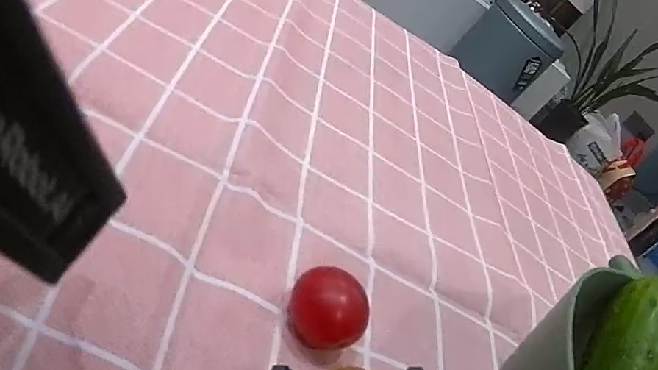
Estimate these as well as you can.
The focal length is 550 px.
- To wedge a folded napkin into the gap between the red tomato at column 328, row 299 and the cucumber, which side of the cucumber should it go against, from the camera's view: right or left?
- Left
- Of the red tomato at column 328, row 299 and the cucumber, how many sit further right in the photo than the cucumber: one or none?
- None
